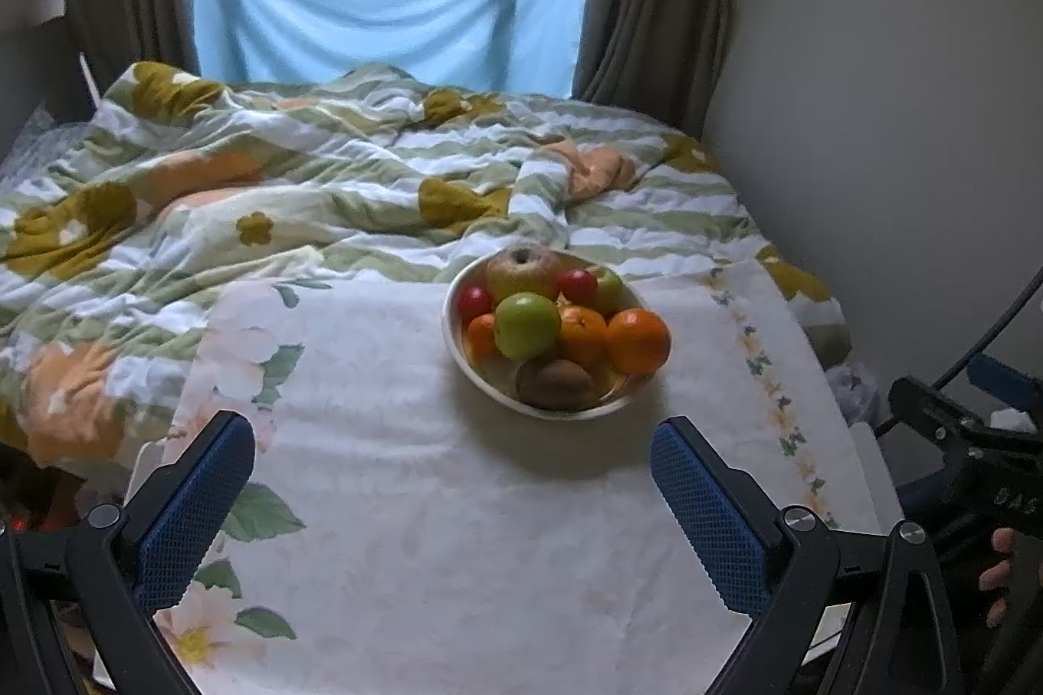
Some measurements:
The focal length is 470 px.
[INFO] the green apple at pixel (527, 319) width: 5 cm
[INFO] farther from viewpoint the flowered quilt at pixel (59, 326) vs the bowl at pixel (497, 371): the flowered quilt
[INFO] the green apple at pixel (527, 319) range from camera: 35 cm
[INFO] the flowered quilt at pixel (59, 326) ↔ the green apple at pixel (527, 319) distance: 78 cm
